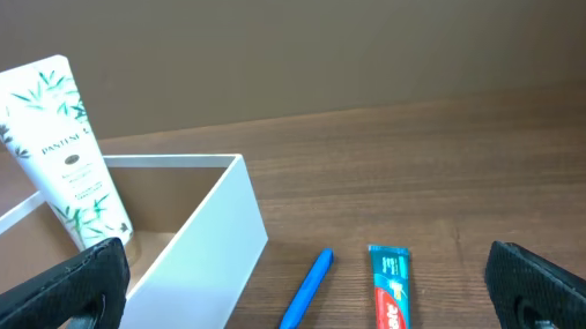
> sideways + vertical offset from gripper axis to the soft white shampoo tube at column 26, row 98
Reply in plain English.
Move the gripper 23.3 centimetres left and 3.6 centimetres down.
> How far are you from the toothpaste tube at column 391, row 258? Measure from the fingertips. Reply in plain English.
Roughly 24.6 centimetres.
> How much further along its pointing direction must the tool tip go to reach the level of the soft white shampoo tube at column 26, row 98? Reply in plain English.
20.2 centimetres or so.
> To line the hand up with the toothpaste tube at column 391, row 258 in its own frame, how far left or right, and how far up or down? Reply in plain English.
The in-plane displacement from the gripper axis to the toothpaste tube at column 391, row 258 amounts to 6.2 centimetres right and 16.7 centimetres down.
